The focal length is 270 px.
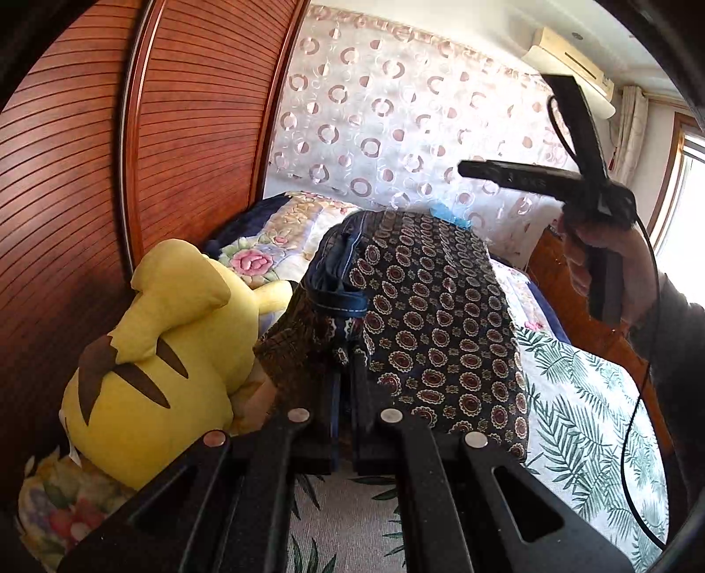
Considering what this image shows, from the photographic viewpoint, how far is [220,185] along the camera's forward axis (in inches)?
29.19

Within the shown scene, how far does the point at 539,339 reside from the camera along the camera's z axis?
30.0cm

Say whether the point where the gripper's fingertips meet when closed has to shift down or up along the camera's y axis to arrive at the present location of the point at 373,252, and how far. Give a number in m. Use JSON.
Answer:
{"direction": "up", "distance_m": 0.066}

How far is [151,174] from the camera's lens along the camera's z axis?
420mm

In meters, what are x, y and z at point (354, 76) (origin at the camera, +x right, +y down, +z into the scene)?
(0.056, -1.469, 1.385)

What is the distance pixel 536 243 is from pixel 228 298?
7.556ft

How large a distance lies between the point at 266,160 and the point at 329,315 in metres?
1.09

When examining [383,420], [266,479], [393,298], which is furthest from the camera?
[393,298]

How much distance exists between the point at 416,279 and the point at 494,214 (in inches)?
78.21

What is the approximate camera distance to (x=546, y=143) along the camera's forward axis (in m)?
1.36

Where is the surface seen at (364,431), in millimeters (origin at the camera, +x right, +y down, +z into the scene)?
(5, 39, 72)

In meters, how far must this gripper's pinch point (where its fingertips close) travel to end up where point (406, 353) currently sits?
0.04

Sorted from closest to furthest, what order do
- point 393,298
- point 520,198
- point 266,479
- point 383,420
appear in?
point 266,479
point 383,420
point 393,298
point 520,198

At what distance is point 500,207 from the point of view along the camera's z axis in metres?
1.72

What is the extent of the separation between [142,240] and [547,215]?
2419 mm

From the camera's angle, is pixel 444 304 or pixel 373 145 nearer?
pixel 444 304

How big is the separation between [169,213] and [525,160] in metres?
2.12

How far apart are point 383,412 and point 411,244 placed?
0.17m

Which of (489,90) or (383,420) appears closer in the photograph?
(383,420)

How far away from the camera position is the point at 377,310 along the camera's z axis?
0.16 m

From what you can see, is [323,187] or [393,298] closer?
[393,298]

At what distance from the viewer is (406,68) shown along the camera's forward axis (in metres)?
1.30

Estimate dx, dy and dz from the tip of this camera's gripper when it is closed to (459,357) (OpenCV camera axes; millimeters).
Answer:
(66, 1, 16)

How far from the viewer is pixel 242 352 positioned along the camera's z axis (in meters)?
0.33

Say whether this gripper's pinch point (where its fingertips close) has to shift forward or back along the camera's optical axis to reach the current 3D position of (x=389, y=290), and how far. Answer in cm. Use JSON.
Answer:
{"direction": "forward", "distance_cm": 4.0}

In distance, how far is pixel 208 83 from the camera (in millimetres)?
447

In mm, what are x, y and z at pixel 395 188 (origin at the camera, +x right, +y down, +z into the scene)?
(349, -763, 1802)
